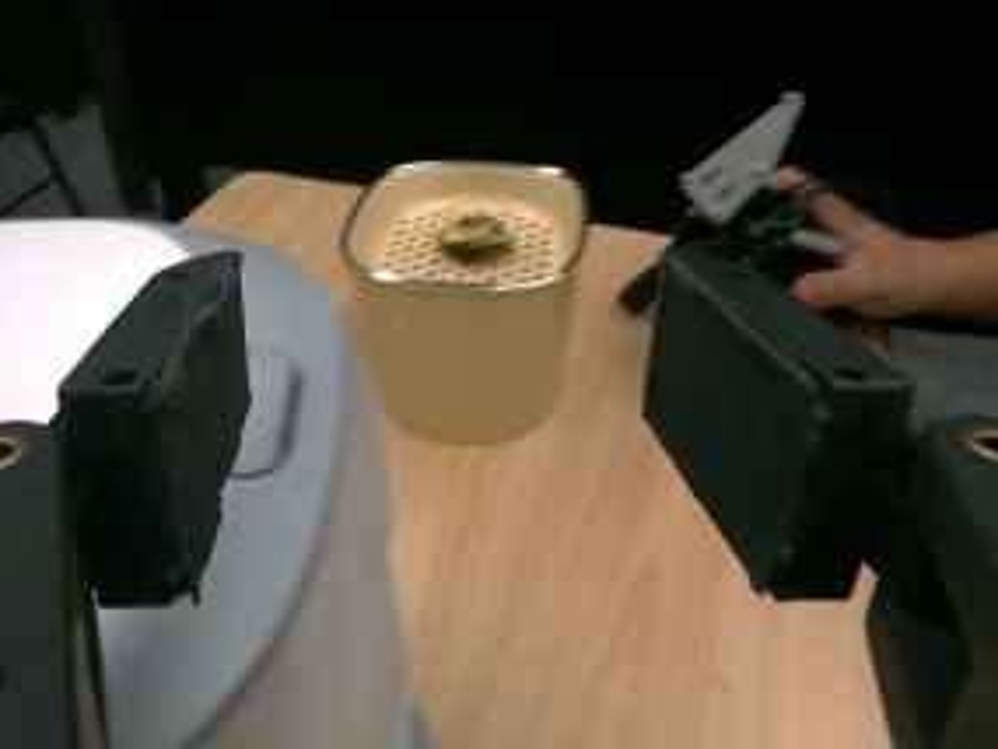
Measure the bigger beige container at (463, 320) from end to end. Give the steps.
True size ≈ 18.7 cm
Edge pixels: (465, 162), (465, 442)
Size in the image = 442 − 162 = 280 px
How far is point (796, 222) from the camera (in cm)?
45.5
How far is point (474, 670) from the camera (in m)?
0.37
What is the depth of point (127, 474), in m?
0.08
